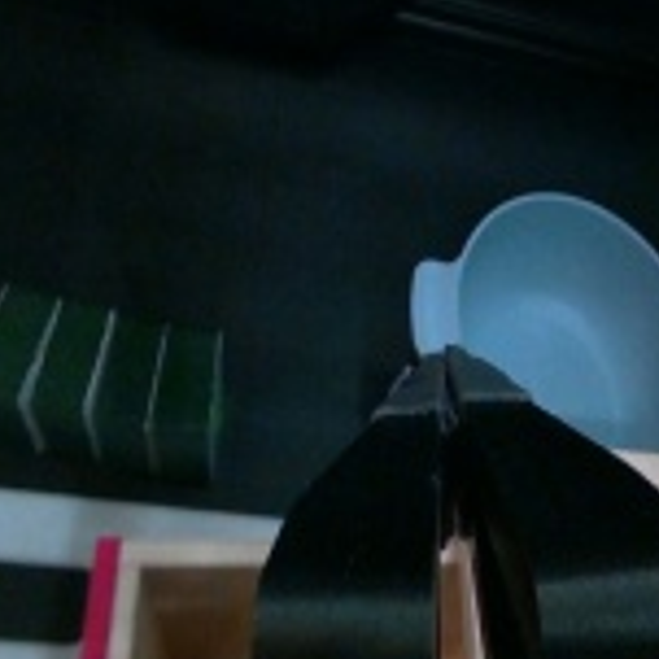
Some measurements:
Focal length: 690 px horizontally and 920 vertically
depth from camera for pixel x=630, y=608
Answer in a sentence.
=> Pixel x=630, y=608 sits 2.7 inches from the camera.
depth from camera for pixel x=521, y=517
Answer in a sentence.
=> Pixel x=521, y=517 sits 3.2 inches from the camera.
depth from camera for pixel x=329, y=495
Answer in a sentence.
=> Pixel x=329, y=495 sits 3.6 inches from the camera.
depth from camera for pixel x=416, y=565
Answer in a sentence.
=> Pixel x=416, y=565 sits 3.0 inches from the camera.
